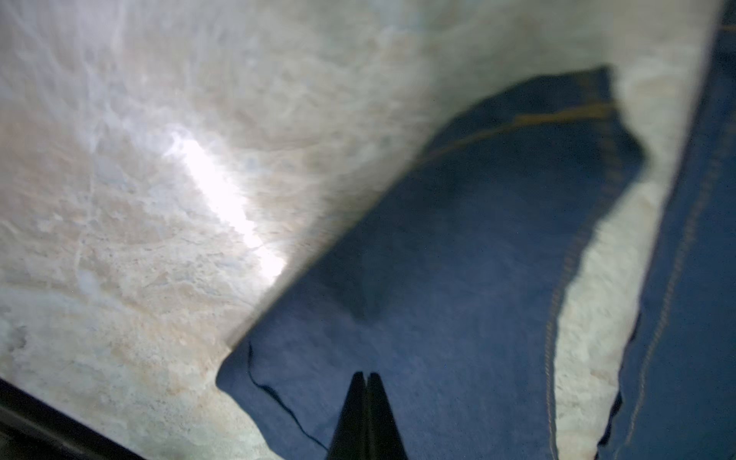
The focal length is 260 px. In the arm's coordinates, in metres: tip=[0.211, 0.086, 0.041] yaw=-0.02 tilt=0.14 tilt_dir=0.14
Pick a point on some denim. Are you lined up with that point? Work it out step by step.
Denim: at (663, 358)
Where the gripper would land: (349, 314)
Error right in the image: about 0.220 m
Error up in the image: about -0.065 m
Image right, in the arm's axes = (cos(yaw), sin(yaw)) = (cos(-0.02), sin(-0.02)) = (1.000, -0.020)
Image up, in the arm's axes = (-sin(yaw), cos(yaw)) = (0.020, 1.000)
Move = error right * image right + error up * image up = 0.220 * (1.000, -0.020) + (-0.065) * (0.020, 1.000) = (0.219, -0.069) m
New position = tip + move = (0.211, 0.086) + (0.219, -0.069) = (0.430, 0.017) m
Length of the move = sqrt(0.219^2 + (-0.069)^2) = 0.230 m
Lined up (within 0.02 m)? 0.230 >= 0.02, so no
